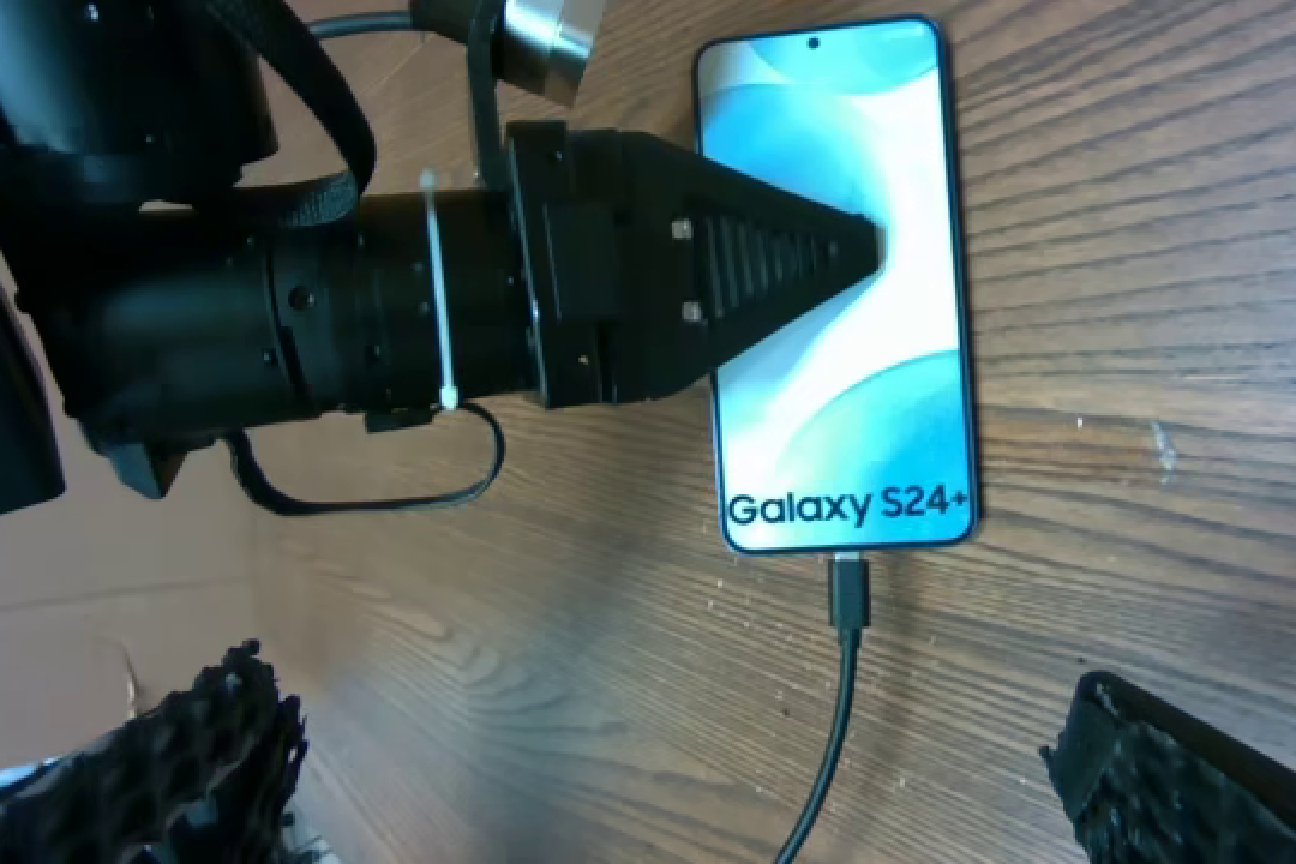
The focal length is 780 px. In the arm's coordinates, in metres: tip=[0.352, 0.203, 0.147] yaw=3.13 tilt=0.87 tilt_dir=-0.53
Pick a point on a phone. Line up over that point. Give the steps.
Phone: pixel (824, 104)
Spot straight below the gripper: (1118, 548)
Offset right in the image ~ -0.075 m
Offset up in the image ~ 0.127 m
Image right, in the arm's axes = (cos(yaw), sin(yaw)) = (cos(3.13), sin(3.13)) = (-1.000, 0.012)
Image up, in the arm's axes = (-sin(yaw), cos(yaw)) = (-0.012, -1.000)
Move = offset right * image right + offset up * image up = -0.075 * (-1.000, 0.012) + 0.127 * (-0.012, -1.000) = (0.073, -0.128) m
Goal = tip + move = (0.352, 0.203) + (0.073, -0.128) = (0.425, 0.075) m
Length of the move = sqrt(0.073**2 + (-0.128)**2) = 0.147 m
Lined up before the move (within 0.02 m)? 0.147 >= 0.02, so no
